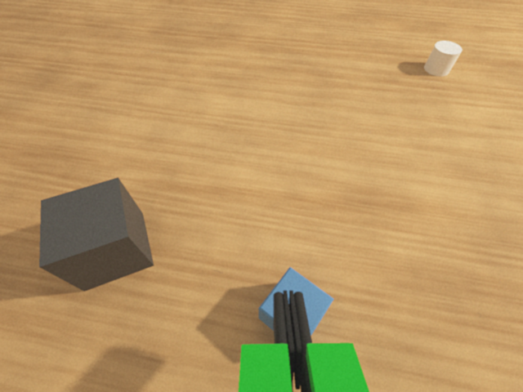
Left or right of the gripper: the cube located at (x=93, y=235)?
left
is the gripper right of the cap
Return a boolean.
false
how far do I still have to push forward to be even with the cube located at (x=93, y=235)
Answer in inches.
approximately 1.7 in
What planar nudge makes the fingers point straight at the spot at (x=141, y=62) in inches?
left 5.9 in; up 4.0 in
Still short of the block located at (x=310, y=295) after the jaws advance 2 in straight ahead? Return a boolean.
false
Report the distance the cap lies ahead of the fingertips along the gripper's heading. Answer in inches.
approximately 9.4 in
